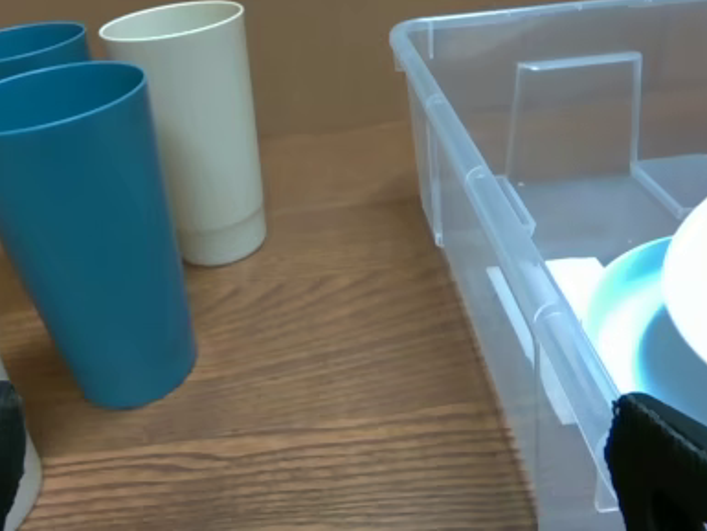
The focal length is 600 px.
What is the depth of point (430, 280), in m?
0.39
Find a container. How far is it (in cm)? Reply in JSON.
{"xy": [599, 105], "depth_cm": 45.0}
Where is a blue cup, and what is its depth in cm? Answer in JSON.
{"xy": [48, 133], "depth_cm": 23.1}
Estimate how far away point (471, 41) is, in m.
0.42
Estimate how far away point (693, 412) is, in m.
0.26
